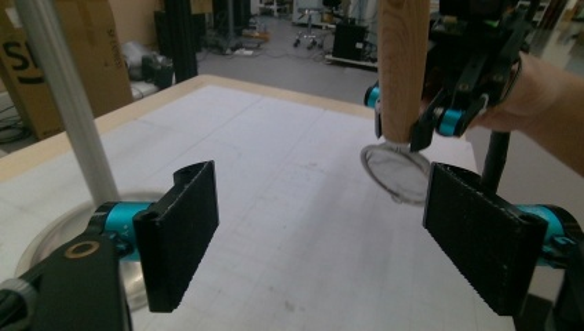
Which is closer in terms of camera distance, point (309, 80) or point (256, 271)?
point (256, 271)

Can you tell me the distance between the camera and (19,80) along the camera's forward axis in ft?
4.554

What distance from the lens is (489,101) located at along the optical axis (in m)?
0.192

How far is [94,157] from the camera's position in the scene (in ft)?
0.694

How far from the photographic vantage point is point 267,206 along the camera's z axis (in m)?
0.323

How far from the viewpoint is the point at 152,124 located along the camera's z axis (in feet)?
1.504

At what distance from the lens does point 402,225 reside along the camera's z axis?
1.024 ft

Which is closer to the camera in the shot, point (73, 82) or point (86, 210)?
point (73, 82)

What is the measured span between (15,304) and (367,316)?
0.221 m

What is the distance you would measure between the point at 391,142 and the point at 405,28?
0.072m

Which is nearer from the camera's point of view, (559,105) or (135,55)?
(559,105)

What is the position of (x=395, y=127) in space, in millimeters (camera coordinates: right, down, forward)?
(62, -22, 177)

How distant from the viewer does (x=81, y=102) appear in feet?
0.630

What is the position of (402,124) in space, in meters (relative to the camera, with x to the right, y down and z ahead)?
(0.065, -0.023, 0.174)

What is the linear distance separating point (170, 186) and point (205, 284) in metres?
0.141

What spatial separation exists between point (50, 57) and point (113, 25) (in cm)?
178.0

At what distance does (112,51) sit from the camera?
5.372 ft

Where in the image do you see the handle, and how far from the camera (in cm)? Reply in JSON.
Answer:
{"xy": [402, 62], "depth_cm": 14.6}
